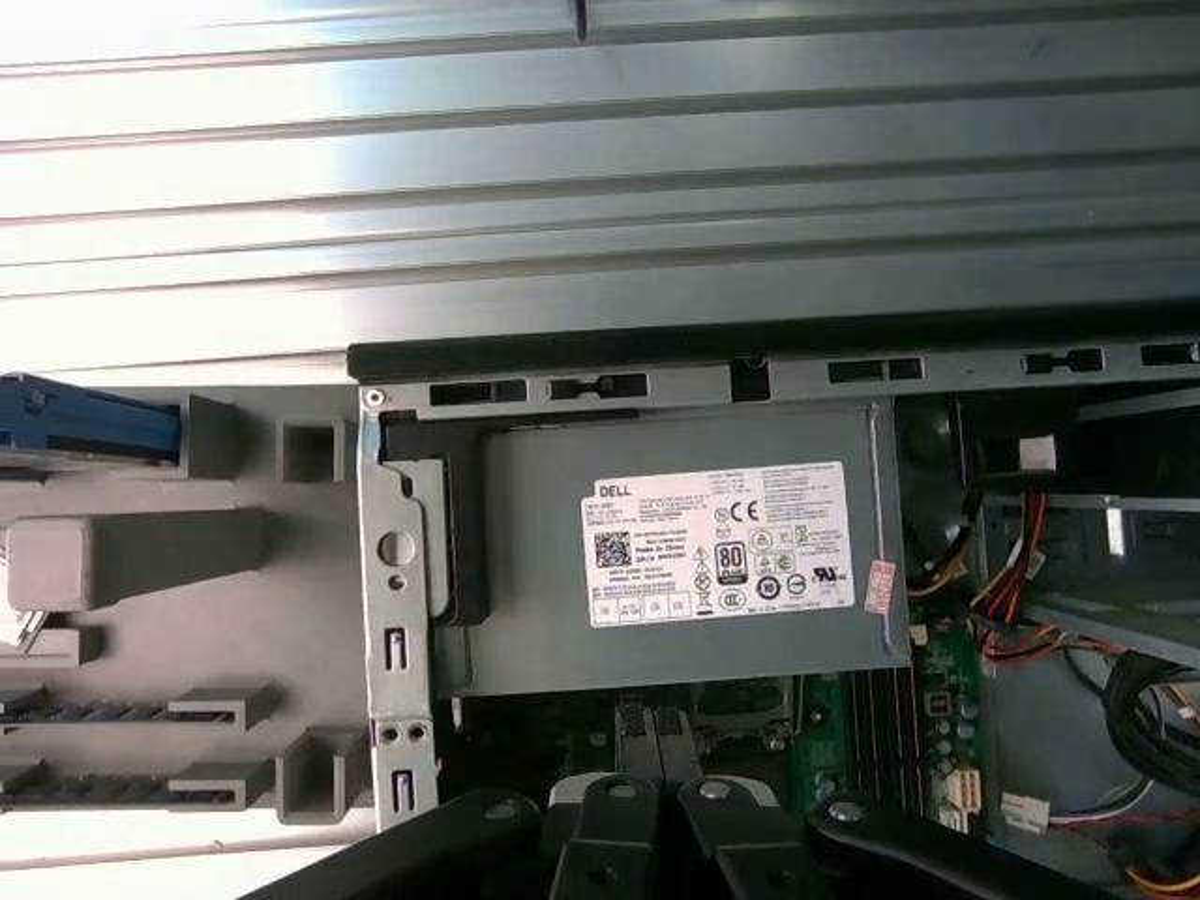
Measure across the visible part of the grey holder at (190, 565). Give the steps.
True size ~ 2.9 cm
Edge pixels: (137, 515), (141, 595)
Apparent size = sqrt((141 - 137)**2 + (595 - 515)**2) = 80 px
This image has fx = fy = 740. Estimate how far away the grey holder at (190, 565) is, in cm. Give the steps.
Distance = focal length * true size / apparent size = 740 * 2.9 / 80 = 26.8 cm
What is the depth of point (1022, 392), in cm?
21.6
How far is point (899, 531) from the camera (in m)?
0.217
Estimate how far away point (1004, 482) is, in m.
0.223
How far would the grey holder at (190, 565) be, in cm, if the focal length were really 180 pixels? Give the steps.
Distance = focal length * true size / apparent size = 180 * 2.9 / 80 = 6.5 cm
